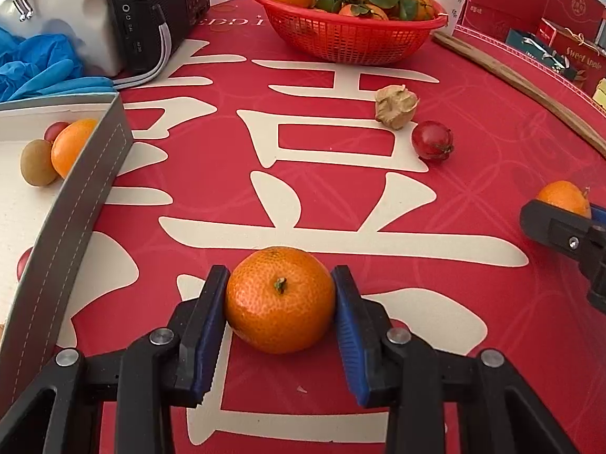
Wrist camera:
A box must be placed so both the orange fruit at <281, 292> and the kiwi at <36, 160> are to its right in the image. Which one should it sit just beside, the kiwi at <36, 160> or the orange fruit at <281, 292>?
The kiwi

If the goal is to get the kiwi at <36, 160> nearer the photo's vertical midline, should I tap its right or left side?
Left

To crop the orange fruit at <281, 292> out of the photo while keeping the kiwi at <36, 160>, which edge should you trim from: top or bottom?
Bottom

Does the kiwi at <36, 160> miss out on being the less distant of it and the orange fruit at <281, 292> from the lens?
Yes

